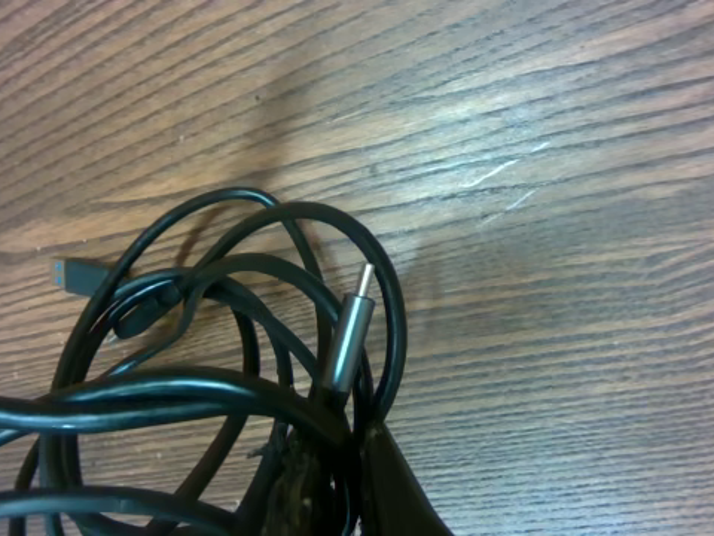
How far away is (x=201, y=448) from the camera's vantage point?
0.640 ft

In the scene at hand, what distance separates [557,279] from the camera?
0.528ft

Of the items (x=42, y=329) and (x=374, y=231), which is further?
(x=42, y=329)

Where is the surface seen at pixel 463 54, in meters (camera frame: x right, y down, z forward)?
(0.036, -0.073, 0.164)

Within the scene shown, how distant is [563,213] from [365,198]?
0.07m

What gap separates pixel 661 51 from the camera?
150 millimetres

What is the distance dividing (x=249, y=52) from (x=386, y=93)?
0.06m

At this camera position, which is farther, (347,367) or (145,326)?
(145,326)

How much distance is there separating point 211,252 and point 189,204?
2.1 cm

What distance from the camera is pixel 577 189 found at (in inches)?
6.22

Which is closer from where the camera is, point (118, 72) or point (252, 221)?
point (252, 221)

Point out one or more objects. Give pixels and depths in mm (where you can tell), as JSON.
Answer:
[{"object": "cables", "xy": [220, 350]}, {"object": "silver plug", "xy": [350, 335], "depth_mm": 93}]

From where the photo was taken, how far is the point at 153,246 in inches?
7.72

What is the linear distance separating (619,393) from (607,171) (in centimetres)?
7.3

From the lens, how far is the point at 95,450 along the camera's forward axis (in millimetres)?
207

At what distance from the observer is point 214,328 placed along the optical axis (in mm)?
191

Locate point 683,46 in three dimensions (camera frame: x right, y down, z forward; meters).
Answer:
(0.102, -0.069, 0.149)

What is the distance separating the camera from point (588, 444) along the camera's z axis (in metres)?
0.16
